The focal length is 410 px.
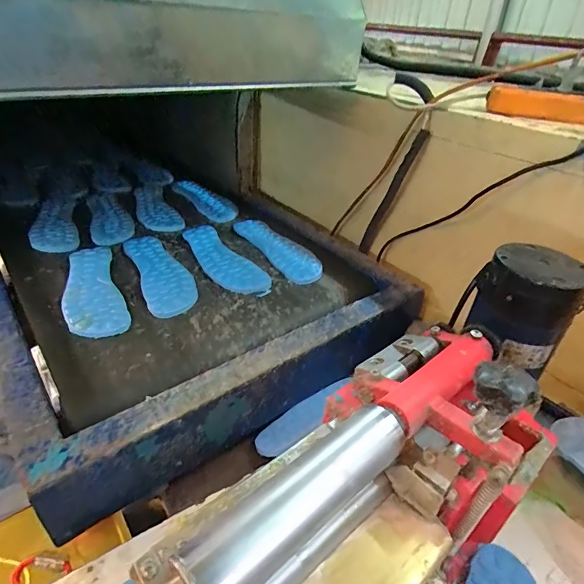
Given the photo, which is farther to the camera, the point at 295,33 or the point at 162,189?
the point at 162,189

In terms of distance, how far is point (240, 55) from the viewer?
58.9 centimetres

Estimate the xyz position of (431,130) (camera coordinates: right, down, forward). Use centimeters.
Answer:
(21.0, -24.4, 61.3)

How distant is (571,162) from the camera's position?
48.1 centimetres

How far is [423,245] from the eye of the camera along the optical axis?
2.272ft

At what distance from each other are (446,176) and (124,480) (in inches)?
23.23

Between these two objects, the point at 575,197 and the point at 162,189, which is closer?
the point at 575,197

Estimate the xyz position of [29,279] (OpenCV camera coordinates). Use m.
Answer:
(-0.440, -0.022, 0.681)

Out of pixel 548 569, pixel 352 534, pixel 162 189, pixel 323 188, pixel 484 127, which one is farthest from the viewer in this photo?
pixel 162 189

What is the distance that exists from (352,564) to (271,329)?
0.38 m

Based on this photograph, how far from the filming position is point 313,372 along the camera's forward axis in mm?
578

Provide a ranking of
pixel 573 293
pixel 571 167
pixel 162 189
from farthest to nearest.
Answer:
pixel 162 189
pixel 571 167
pixel 573 293

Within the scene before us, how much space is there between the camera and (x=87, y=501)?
42.1 cm

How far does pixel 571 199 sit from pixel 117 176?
3.814ft

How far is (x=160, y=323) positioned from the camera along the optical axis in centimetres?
58.9

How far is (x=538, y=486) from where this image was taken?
50.0 cm

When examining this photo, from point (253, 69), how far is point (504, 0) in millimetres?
1562

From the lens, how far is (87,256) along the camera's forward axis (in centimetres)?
70.5

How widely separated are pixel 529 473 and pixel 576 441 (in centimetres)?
22.2

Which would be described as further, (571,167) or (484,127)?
(484,127)

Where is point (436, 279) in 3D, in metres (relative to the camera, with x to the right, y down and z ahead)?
(0.249, -0.022, 0.698)

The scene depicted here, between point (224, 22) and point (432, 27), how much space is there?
75.85 inches

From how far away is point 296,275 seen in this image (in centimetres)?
70.2
